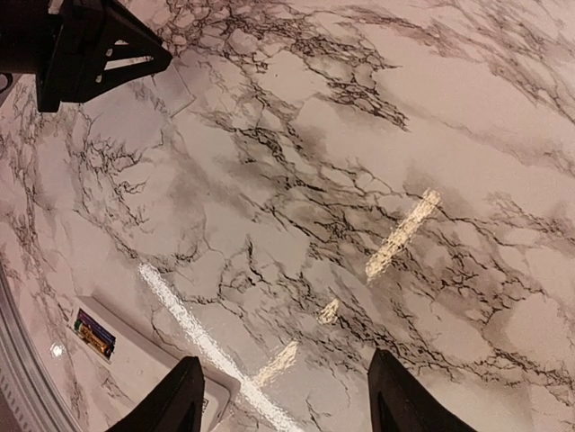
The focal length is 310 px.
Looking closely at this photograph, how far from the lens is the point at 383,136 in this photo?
0.20 meters

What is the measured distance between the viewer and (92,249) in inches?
9.38

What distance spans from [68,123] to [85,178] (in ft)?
0.30

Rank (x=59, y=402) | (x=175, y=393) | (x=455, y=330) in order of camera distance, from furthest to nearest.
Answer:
(x=59, y=402), (x=455, y=330), (x=175, y=393)

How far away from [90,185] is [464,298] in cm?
31.9

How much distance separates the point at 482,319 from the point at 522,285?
0.121 ft

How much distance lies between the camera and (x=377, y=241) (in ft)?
0.62

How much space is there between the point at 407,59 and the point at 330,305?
7.62 inches

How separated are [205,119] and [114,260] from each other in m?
0.14

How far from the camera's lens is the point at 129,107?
0.870 feet

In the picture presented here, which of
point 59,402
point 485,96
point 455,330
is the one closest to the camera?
point 455,330

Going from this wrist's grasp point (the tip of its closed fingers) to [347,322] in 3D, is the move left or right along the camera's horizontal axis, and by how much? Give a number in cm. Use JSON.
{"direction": "right", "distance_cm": 3.9}

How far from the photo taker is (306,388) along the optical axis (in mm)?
177

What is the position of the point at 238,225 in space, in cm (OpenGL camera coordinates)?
(-2.9, -0.8, -21.1)

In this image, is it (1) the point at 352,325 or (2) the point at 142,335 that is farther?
(2) the point at 142,335

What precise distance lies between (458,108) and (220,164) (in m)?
0.18

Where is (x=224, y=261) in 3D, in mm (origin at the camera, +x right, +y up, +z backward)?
(-39, -32, -208)

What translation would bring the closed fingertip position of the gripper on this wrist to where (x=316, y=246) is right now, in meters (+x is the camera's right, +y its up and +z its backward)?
(0.021, 0.031, -0.102)

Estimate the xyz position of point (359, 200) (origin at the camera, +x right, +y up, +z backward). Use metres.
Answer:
(0.051, 0.009, -0.196)

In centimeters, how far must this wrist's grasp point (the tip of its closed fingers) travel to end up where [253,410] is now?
12.0

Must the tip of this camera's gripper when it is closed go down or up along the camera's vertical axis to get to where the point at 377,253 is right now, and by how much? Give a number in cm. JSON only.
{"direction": "up", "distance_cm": 2.7}

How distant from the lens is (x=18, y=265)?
0.26 m

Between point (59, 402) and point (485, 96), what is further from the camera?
point (59, 402)

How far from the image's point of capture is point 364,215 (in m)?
0.19

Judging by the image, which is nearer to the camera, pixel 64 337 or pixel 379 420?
pixel 379 420

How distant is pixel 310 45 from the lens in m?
0.23

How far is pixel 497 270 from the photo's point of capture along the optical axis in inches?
6.49
